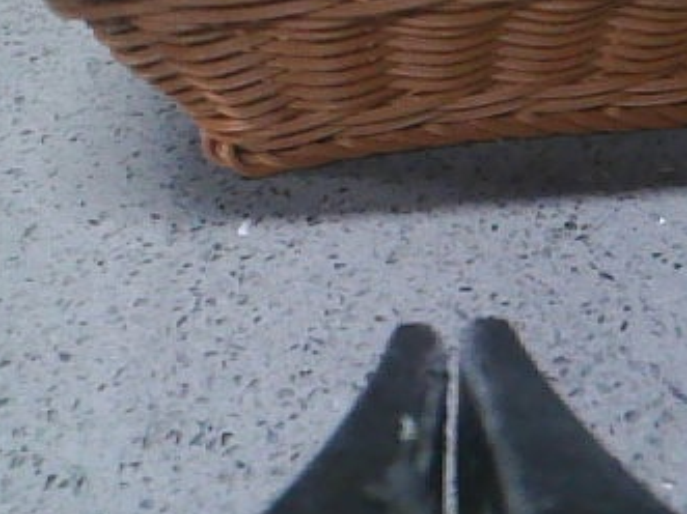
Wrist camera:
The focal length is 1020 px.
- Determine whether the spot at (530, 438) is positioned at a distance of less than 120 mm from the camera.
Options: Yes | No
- Yes
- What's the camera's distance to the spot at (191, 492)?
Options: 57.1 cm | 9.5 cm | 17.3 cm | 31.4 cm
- 17.3 cm
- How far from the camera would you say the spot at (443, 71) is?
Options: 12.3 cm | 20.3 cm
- 20.3 cm
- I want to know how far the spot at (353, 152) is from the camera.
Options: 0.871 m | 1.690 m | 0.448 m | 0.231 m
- 0.231 m
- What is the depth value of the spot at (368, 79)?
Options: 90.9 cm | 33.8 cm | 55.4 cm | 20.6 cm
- 20.6 cm
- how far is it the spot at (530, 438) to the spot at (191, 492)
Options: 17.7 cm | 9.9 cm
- 9.9 cm
